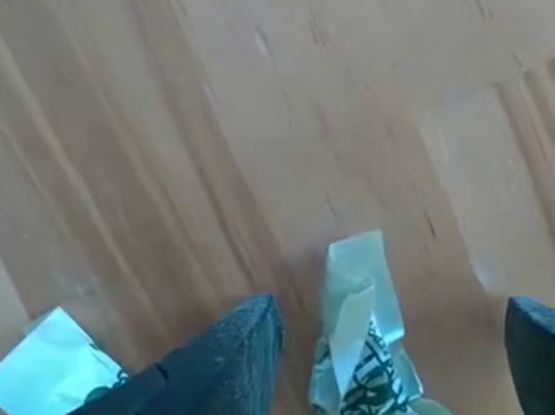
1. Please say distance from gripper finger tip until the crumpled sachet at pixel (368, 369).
around 0.8 in
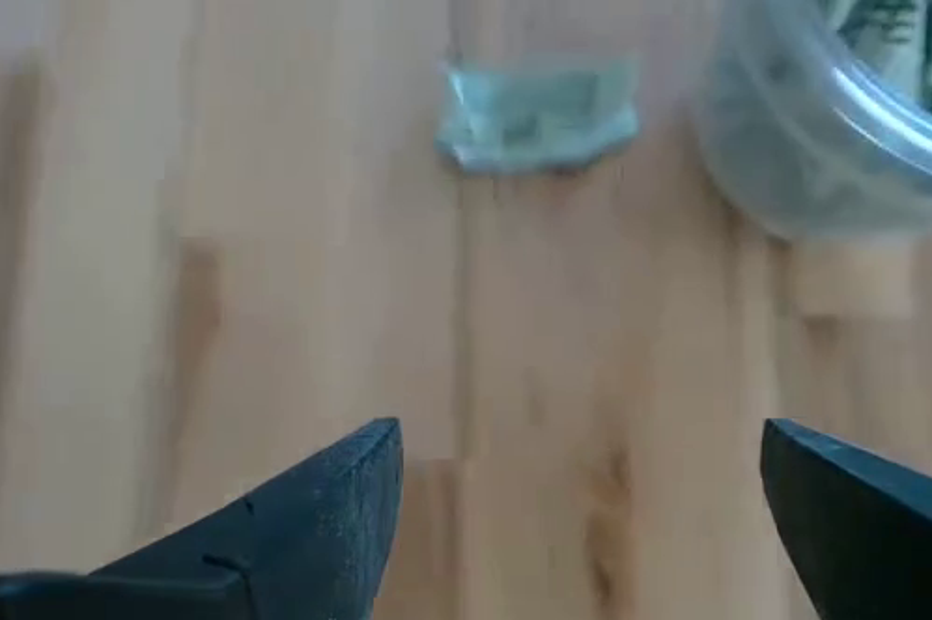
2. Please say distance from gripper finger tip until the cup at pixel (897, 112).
around 3.2 in
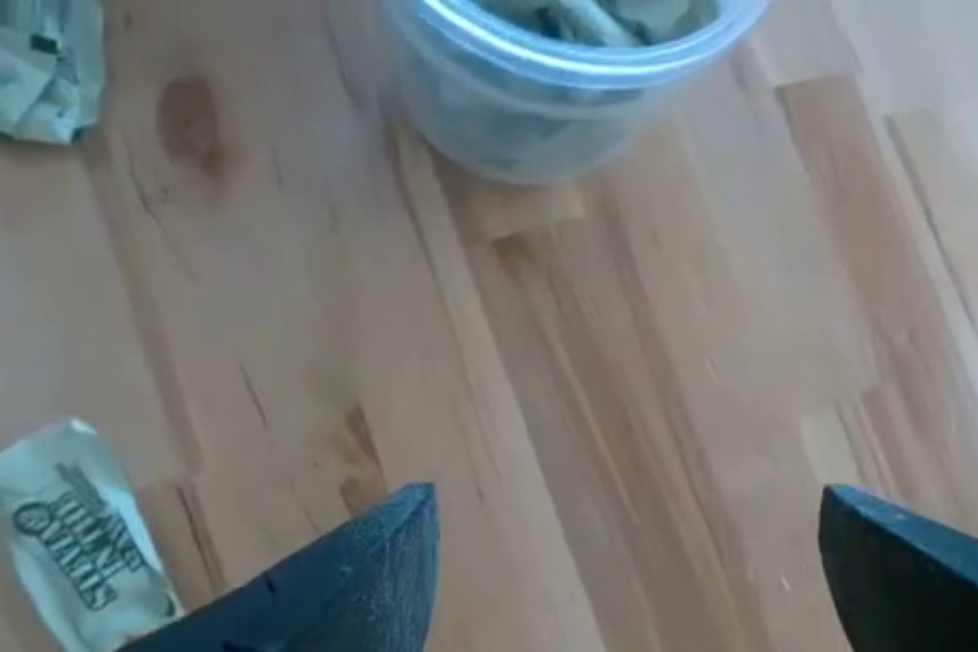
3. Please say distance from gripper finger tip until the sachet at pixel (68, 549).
around 6.1 in
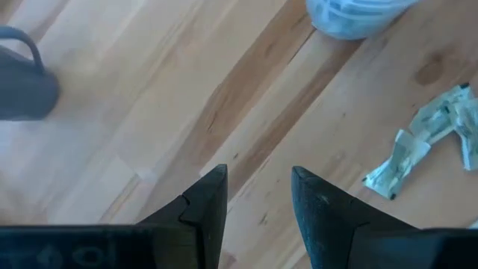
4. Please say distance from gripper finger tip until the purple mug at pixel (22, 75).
around 11.3 in
